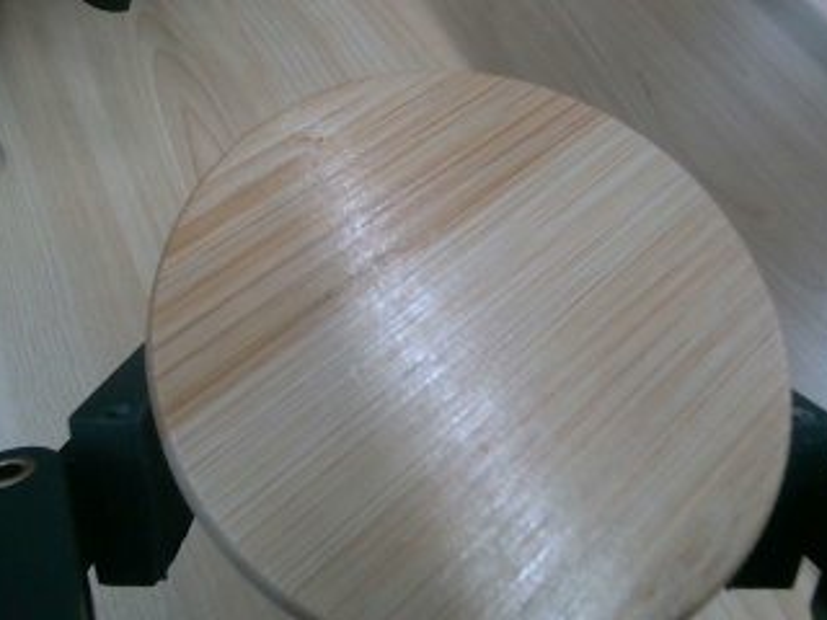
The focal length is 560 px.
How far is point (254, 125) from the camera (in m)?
0.28
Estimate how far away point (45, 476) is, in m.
0.07
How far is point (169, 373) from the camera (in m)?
0.06
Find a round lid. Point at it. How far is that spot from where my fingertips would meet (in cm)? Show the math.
Where the fingertips would meet: pixel (418, 353), depth ≈ 11.2 cm
Round lid: pixel (471, 381), depth ≈ 6.6 cm
Ahead = object depth - fingertip depth = 6.6 - 11.2 = -4.6 cm
Right of the fingertips ≈ 0.2 cm
Down from the fingertips ≈ 0.0 cm
Straight-line distance = √(ahead² + right² + down²) = √((-4.6)² + 0.2² + 0.0²) = 4.6 cm
